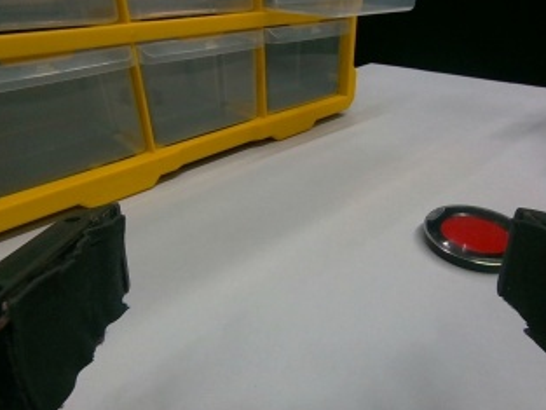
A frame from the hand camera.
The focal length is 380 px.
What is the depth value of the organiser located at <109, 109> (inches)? 10.8 in.
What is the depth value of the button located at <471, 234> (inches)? 8.9 in.
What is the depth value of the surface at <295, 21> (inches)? 13.8 in.
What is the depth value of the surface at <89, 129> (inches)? 10.6 in.
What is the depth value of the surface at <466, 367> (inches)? 6.3 in.
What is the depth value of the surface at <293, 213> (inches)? 10.5 in.
